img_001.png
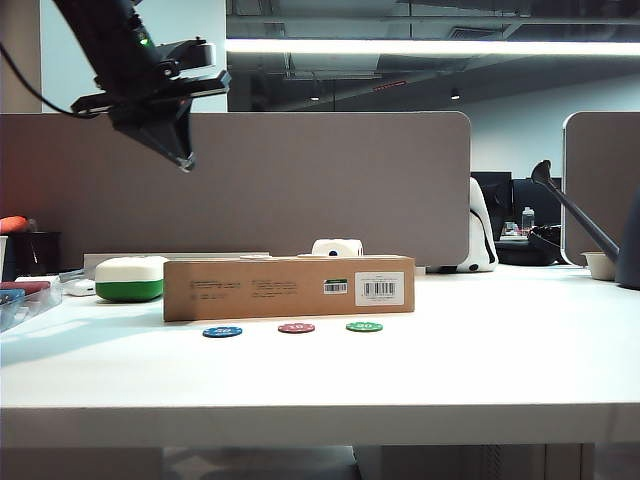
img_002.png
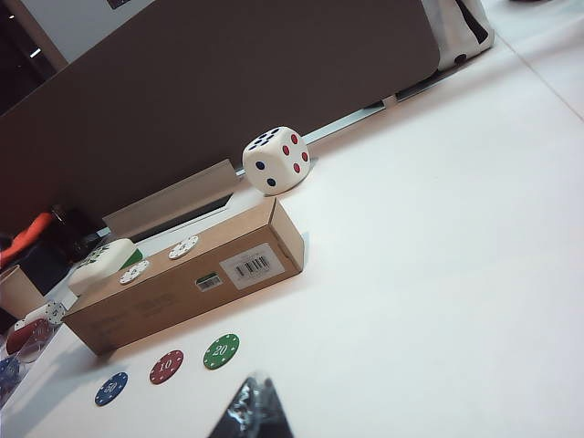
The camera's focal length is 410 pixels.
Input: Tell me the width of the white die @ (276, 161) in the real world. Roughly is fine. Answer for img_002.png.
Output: 110 mm.
